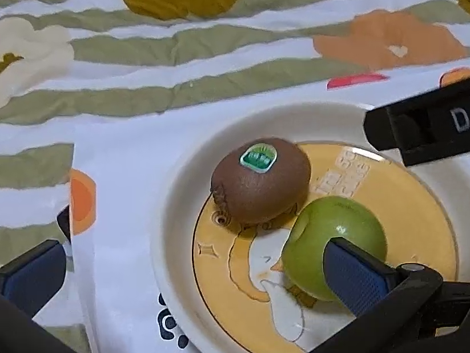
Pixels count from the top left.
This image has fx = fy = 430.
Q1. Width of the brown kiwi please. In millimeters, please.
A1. ~59 mm

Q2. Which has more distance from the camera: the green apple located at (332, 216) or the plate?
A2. the plate

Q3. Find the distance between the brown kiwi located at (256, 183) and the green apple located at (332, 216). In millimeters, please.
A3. ~50 mm

